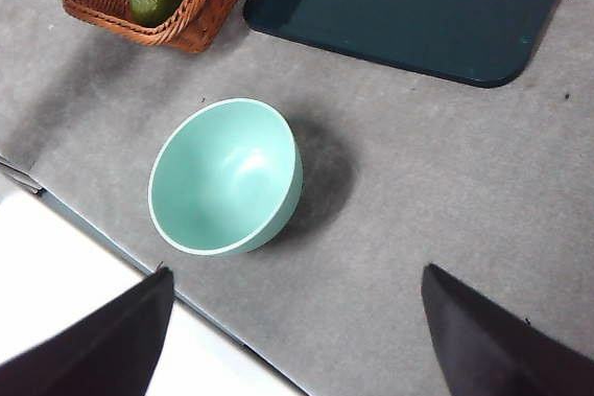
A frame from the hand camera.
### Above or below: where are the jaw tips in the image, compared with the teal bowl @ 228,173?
below

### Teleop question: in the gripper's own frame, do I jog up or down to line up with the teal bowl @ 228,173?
down

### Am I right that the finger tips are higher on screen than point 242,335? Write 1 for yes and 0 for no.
1

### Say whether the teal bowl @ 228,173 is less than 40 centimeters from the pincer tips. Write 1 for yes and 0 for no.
1

